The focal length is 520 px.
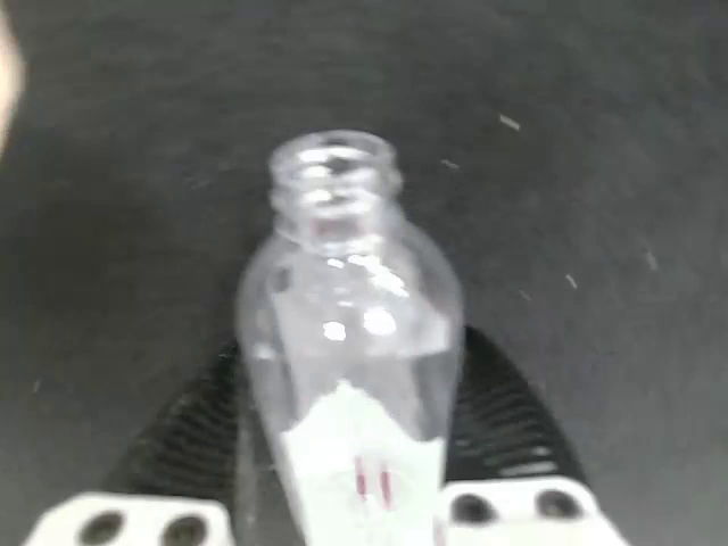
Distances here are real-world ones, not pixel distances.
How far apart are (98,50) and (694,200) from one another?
133 millimetres

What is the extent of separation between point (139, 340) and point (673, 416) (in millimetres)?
195

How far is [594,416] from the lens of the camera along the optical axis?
0.605 feet

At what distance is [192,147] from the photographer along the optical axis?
9.4 centimetres

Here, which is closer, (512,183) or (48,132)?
(48,132)

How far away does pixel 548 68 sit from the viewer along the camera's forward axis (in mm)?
98

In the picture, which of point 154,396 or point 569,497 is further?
point 154,396

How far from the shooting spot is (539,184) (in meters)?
0.115

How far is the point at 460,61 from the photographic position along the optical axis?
94 mm

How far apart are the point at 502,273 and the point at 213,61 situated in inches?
3.25

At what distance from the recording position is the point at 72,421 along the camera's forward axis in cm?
12.9

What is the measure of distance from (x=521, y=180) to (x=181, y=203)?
7.1 cm

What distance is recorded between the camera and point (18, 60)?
0.079 metres

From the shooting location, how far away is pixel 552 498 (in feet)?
0.257

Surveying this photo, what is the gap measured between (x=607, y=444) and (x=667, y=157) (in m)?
0.128

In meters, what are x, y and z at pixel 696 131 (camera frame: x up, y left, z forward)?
(0.030, -0.075, 0.115)

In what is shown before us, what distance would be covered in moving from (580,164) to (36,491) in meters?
0.164

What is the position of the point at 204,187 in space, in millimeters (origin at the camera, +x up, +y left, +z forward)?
(15, 29, 99)

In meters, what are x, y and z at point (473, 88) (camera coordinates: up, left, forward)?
(0.034, -0.022, 0.098)

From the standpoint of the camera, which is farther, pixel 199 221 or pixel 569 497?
pixel 199 221

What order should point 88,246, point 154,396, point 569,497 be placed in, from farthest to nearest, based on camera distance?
1. point 154,396
2. point 88,246
3. point 569,497

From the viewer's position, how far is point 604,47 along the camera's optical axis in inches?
3.85

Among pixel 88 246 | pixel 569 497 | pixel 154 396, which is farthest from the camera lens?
pixel 154 396
